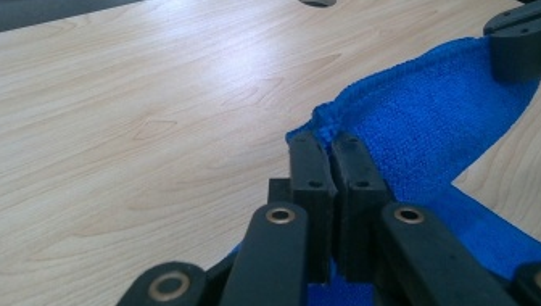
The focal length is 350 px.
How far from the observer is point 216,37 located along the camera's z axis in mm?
337

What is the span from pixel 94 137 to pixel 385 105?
0.206 metres

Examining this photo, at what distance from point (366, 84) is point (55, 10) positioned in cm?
167.3

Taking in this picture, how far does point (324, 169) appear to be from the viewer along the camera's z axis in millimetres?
85

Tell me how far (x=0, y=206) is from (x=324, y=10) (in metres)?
0.343

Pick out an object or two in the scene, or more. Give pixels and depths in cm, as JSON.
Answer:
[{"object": "cloth", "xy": [437, 121], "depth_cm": 12.0}]

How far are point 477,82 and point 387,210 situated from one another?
10.3cm

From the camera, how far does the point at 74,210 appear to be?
20.8cm

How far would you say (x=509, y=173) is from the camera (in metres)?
0.246

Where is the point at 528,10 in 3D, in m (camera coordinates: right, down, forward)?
(0.111, -0.061, 0.142)

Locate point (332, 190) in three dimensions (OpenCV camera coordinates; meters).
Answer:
(0.014, 0.008, 0.078)

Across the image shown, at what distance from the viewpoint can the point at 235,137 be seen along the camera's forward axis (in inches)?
9.97

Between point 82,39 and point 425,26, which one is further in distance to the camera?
point 425,26

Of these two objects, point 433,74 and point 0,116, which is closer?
point 433,74

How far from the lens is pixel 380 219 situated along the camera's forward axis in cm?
6.8

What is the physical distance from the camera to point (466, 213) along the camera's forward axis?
21.4 centimetres

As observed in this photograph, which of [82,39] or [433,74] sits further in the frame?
[82,39]

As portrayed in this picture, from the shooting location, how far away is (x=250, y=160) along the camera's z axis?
0.240 m
